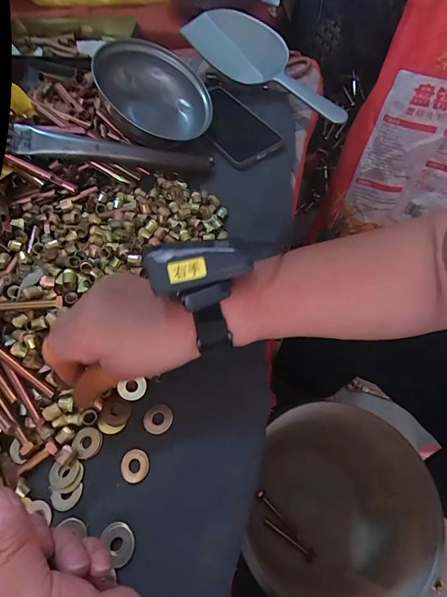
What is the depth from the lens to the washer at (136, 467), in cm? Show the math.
Opposite edges: (134, 448), (134, 484)
Real size across the view ≈ 2.8 cm
Size in pixels = 484 - 448 = 36 px
Focal length ≈ 360 px
Depth = focal length · real size / size in pixels = 360 · 2.8 / 36 = 28.0 cm
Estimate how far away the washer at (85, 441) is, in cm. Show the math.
Opposite edges: (86, 427), (86, 460)
Real size across the view ≈ 2.7 cm
Size in pixels = 460 - 427 = 33 px
Depth = focal length · real size / size in pixels = 360 · 2.7 / 33 = 29.5 cm
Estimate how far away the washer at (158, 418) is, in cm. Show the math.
Opposite edges: (158, 404), (158, 435)
Real size across the view ≈ 2.6 cm
Size in pixels = 435 - 404 = 31 px
Depth = focal length · real size / size in pixels = 360 · 2.6 / 31 = 30.2 cm
